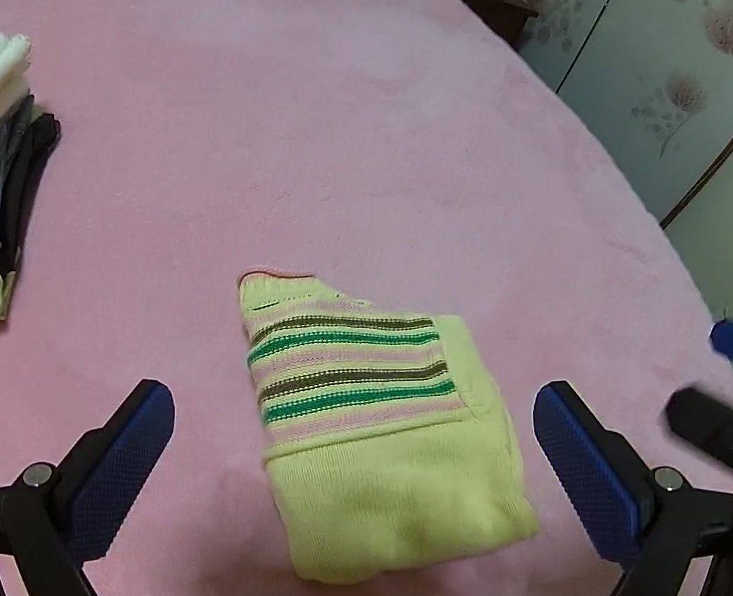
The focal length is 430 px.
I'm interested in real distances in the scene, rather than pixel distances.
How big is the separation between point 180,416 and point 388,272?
20.9 centimetres

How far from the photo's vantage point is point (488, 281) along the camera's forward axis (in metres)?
0.401

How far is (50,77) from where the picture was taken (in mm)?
405

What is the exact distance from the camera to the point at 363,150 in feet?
1.524

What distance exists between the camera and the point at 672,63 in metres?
0.949

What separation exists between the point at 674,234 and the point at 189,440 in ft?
4.605

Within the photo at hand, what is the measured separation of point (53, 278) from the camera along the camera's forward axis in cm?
27.9

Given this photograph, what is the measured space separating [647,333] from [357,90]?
0.487 m

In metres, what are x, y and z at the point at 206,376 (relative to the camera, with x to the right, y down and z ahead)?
(-0.109, 0.055, 0.278)

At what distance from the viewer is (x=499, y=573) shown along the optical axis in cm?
24.6

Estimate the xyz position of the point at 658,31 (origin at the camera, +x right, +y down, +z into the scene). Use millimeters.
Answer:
(977, -839, 956)

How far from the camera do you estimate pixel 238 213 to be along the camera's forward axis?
366 millimetres

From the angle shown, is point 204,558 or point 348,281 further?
point 348,281

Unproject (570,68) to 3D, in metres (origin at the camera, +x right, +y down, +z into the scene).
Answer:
(0.821, -0.886, 1.385)

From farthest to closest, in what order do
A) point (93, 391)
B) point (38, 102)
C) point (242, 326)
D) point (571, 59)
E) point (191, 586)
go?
point (571, 59)
point (38, 102)
point (242, 326)
point (93, 391)
point (191, 586)

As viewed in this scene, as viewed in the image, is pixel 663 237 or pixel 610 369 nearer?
pixel 610 369

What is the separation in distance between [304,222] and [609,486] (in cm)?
34.5

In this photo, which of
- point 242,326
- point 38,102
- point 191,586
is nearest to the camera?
point 191,586

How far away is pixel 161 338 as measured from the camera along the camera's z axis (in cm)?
28.4

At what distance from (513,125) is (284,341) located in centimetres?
52.5

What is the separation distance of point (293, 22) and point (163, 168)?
1.475 ft

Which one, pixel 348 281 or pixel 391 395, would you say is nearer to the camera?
pixel 391 395

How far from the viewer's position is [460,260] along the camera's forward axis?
407mm
